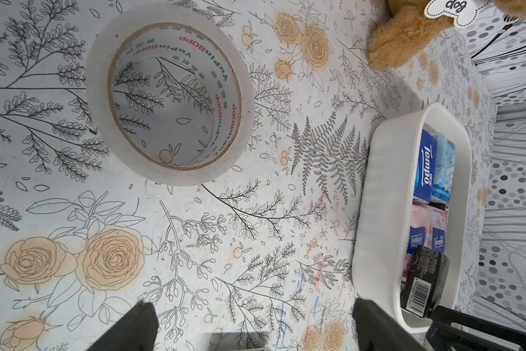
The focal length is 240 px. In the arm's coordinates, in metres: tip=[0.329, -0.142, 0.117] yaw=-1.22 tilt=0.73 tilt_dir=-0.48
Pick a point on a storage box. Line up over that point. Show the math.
Storage box: at (381, 182)
Spot straight below the gripper: (173, 245)
Offset right in the picture: about 0.234 m
Offset up in the picture: about 0.042 m
Picture right, in the arm's axes = (cos(yaw), sin(yaw)) = (cos(-1.22), sin(-1.22)) = (0.344, -0.939)
Picture up, in the arm's axes = (-sin(yaw), cos(yaw)) = (0.939, 0.344)
Move = offset right * picture right + offset up * picture up = 0.234 * (0.344, -0.939) + 0.042 * (0.939, 0.344) = (0.120, -0.205) m
Goal = tip + move = (0.329, -0.142) + (0.120, -0.205) = (0.449, -0.347) m
Length of the move = sqrt(0.120^2 + (-0.205)^2) = 0.238 m
Lined up to begin with (within 0.02 m)? 0.238 >= 0.02, so no
